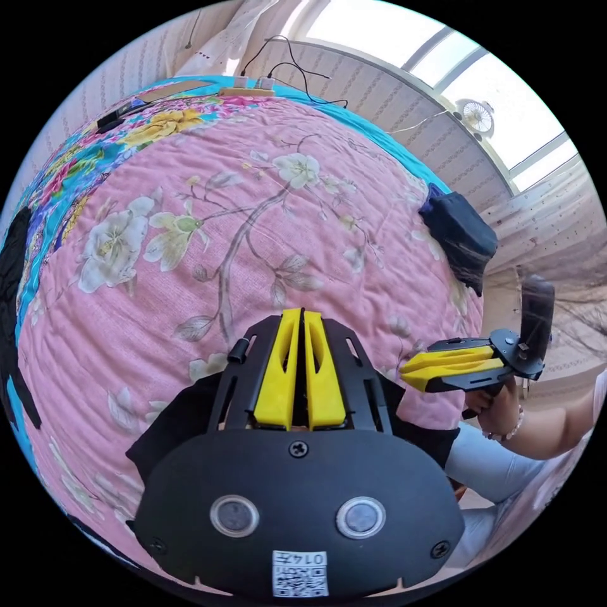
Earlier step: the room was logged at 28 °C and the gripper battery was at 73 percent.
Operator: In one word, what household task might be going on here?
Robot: Bedmaking
Operator: How far back is the surface at x=336, y=293 relative to the surface at x=150, y=328, as seen by the camera?
Robot: 7.7 cm
Operator: The surface at x=209, y=315 — depth?
Robot: 15.2 cm
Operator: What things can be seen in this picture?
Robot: There is a bed with a pink floral quilt, two black and yellow grippers, some dark cloth, cables, a window, a clock and part of a person.
Operator: Which is nearest the camera out of the point @ x=171, y=423 and the bed @ x=208, y=208?
Robot: the point @ x=171, y=423
Operator: Find which of the surface at x=179, y=250 and the surface at x=429, y=292 lies farther from the camera.
Robot: the surface at x=429, y=292
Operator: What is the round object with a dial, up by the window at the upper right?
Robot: A clock
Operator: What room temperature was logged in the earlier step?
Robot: 28 °C
